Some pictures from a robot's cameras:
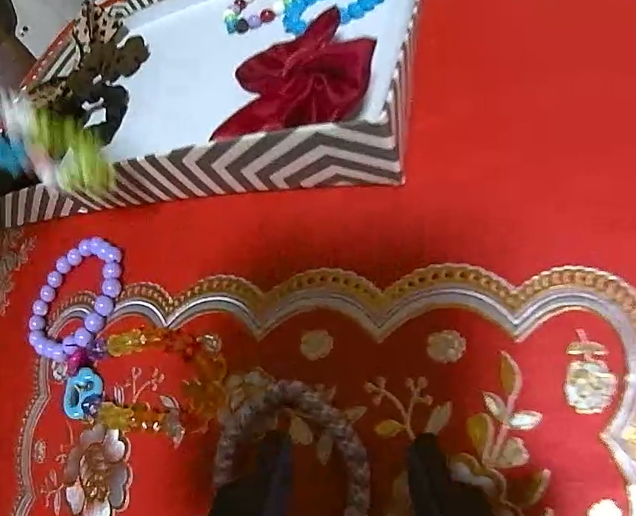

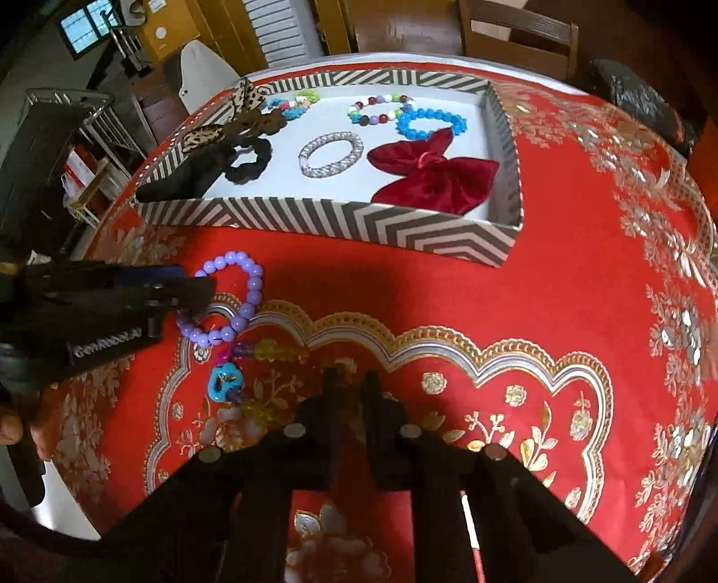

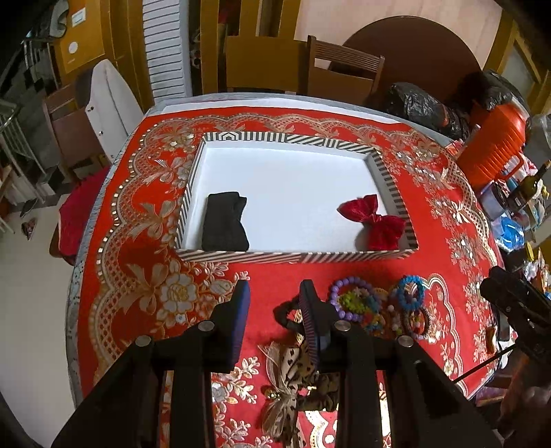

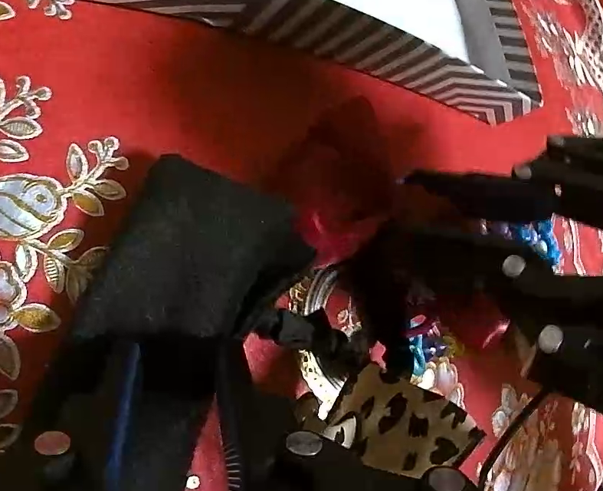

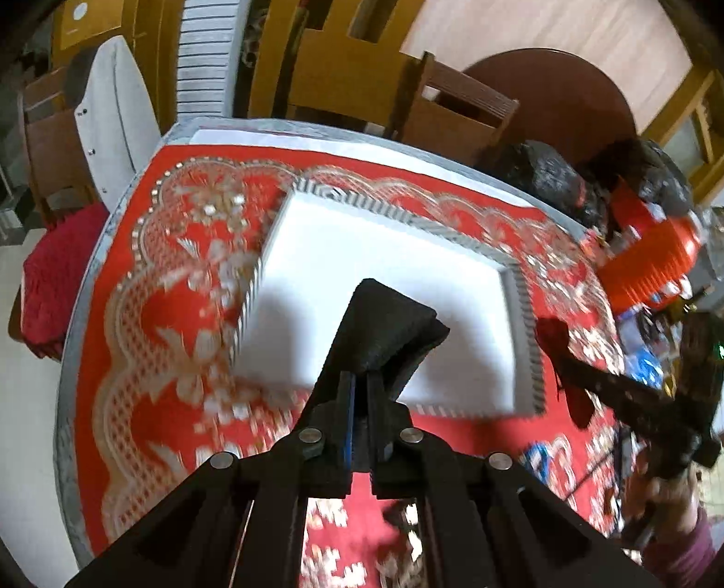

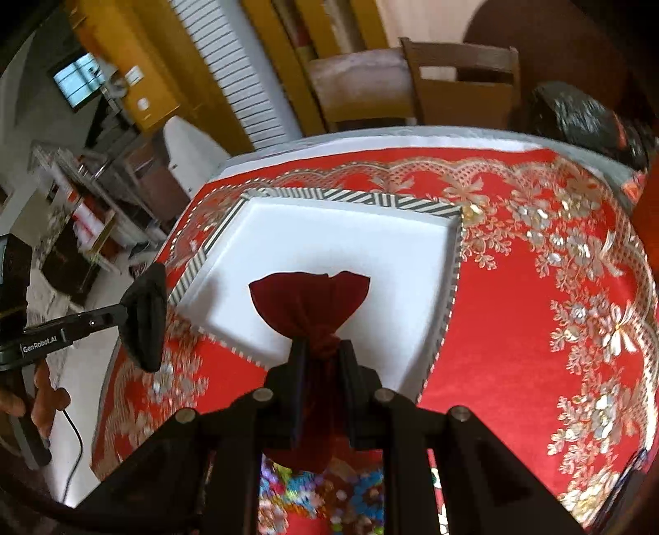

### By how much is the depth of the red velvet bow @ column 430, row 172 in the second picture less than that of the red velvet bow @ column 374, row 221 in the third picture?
14.3 cm

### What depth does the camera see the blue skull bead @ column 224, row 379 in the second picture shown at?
13.9 cm

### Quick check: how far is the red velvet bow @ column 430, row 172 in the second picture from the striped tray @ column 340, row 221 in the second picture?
6.6 cm

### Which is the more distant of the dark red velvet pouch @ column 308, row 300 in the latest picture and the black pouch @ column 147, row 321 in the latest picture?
the black pouch

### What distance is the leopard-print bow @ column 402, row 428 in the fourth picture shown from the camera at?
12.6 cm

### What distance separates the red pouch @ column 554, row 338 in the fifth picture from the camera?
19.5 cm

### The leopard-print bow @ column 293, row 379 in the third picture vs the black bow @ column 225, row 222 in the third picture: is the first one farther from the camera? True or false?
false

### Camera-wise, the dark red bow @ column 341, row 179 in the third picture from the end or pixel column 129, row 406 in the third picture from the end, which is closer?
pixel column 129, row 406 in the third picture from the end

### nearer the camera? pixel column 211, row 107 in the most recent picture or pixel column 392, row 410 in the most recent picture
pixel column 392, row 410 in the most recent picture

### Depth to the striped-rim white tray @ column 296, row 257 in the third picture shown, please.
24.3 cm

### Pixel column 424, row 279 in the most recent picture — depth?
24.8 cm

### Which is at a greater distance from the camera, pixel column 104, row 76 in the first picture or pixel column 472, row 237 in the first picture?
pixel column 104, row 76 in the first picture

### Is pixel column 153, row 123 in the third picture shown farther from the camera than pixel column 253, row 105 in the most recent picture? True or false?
false

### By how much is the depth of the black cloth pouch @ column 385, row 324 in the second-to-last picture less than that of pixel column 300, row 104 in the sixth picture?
70.4 cm

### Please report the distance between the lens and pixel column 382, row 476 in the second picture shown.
6.7 cm

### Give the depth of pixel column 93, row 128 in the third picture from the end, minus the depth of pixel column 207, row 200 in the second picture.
-2.7 cm

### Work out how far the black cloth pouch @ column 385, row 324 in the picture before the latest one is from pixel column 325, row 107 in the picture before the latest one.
88.6 cm

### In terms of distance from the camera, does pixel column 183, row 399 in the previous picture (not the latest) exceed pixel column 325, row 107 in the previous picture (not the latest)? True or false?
false

